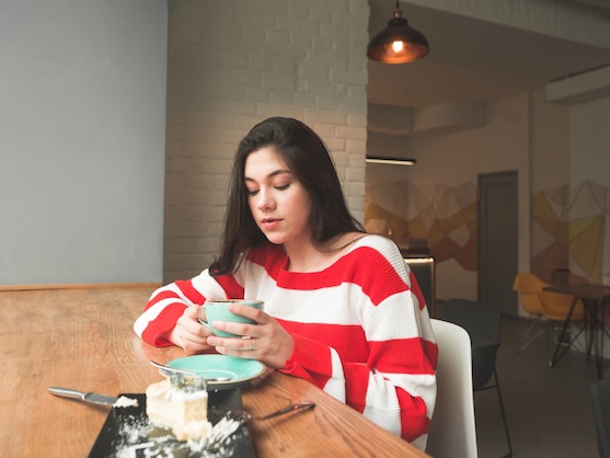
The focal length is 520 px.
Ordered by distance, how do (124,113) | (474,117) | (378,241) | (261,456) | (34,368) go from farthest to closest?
(474,117), (124,113), (378,241), (34,368), (261,456)

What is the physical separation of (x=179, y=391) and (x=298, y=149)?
0.68 m

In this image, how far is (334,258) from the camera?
1203 millimetres

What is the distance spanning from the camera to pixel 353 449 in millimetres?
584

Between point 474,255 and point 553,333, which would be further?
point 474,255

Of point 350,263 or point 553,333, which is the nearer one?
point 350,263

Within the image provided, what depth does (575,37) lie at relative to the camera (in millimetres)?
4516

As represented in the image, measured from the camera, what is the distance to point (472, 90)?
6.95 m

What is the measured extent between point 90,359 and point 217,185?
234 cm

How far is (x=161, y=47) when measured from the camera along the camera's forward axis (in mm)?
2432

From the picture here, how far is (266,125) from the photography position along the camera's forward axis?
48.1 inches

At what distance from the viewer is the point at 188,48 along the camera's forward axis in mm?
3217

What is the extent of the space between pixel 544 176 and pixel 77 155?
601cm

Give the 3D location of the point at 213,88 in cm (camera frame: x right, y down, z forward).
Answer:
(-58, -89, 328)

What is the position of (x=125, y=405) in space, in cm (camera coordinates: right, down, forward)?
(-24, 23, 69)

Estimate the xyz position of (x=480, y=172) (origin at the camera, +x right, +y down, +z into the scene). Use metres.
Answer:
(2.61, -0.84, 7.67)

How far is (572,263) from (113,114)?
5.63m

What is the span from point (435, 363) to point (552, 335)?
564 centimetres

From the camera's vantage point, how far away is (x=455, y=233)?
8.11m

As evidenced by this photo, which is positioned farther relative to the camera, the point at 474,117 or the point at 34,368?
the point at 474,117

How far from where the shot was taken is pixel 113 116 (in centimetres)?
235

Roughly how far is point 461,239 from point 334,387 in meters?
7.49

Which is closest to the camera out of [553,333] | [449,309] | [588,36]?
[449,309]
